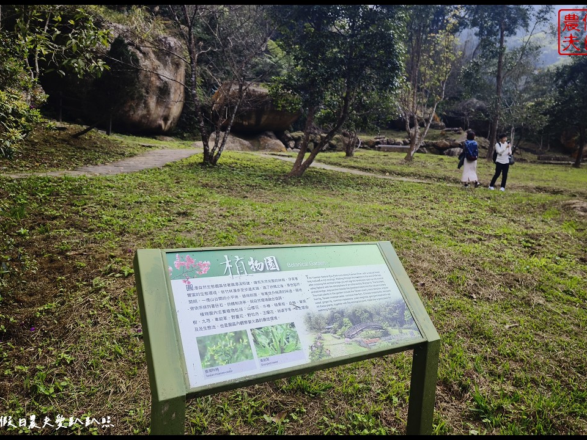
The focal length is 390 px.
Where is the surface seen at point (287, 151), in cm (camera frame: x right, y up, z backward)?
(-28, 339, -1920)

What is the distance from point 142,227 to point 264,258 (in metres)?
3.53

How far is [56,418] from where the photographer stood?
2327mm

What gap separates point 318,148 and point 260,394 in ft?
28.2

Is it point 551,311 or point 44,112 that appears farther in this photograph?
point 44,112

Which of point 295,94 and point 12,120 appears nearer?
point 12,120

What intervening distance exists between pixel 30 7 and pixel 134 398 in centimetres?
425

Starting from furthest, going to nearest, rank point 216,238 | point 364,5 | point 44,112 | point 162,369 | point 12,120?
point 44,112 > point 364,5 > point 216,238 > point 12,120 > point 162,369

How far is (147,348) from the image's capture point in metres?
1.63

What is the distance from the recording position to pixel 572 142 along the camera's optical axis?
76.4ft

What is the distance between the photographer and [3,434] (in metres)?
2.22

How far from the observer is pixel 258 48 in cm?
967

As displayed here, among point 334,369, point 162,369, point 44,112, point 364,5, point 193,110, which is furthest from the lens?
point 193,110

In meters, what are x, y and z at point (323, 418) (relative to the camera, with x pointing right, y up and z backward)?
(0.19, -1.26, -2.45)

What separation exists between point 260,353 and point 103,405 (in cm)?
139

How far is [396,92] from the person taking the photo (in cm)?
1020

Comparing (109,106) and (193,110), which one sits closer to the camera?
(109,106)

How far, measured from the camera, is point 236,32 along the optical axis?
10.2 meters

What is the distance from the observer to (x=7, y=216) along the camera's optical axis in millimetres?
4850

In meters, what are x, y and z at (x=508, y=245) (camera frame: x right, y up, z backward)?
(3.15, -0.37, -5.61)

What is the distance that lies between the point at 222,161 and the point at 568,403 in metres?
10.2

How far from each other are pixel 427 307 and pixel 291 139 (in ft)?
58.8

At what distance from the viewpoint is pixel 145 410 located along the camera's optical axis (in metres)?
2.41
